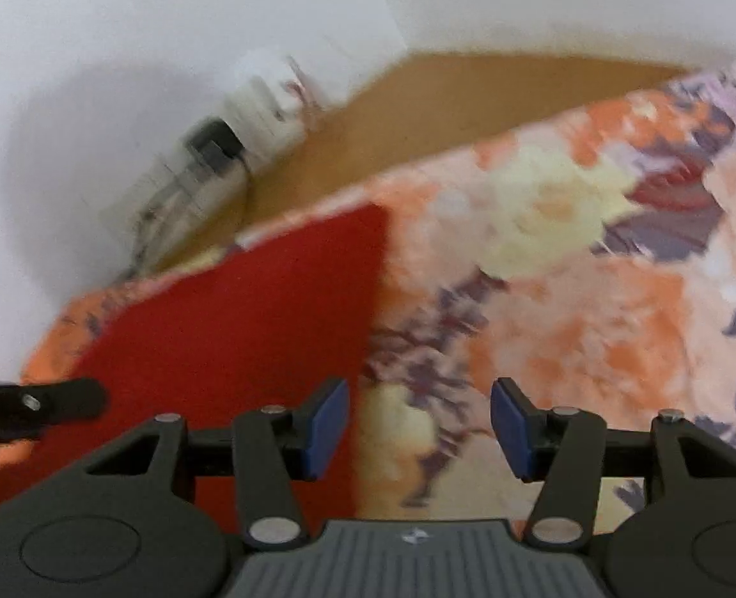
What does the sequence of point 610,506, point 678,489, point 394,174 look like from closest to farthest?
point 678,489 < point 610,506 < point 394,174

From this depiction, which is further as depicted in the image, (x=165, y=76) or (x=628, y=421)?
(x=165, y=76)

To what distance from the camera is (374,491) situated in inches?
8.25

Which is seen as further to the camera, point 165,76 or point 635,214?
point 165,76

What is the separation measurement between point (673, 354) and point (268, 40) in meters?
0.500

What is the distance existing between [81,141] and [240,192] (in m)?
0.191

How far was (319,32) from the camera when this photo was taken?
50.2 cm

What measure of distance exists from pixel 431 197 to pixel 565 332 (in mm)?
140

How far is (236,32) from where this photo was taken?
0.452 metres

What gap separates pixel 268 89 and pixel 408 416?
361 millimetres

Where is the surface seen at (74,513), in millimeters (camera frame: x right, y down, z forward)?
(-44, 32, 56)

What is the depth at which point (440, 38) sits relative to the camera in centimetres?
51.1

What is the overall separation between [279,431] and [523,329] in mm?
158

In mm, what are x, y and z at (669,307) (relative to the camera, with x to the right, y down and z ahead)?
(136, 6, 187)

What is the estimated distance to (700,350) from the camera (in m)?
0.167

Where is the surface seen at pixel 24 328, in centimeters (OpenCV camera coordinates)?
(-38.7, 3.8, 43.5)

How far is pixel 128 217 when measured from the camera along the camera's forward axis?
0.464 meters

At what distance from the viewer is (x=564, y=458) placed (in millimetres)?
74

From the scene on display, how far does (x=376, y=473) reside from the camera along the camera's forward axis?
0.215m

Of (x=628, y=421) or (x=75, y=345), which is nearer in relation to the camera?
(x=628, y=421)

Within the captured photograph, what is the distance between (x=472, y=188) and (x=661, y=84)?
0.189 m

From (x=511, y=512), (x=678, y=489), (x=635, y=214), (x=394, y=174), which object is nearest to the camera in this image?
(x=678, y=489)

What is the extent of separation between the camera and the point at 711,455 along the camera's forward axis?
6.8cm
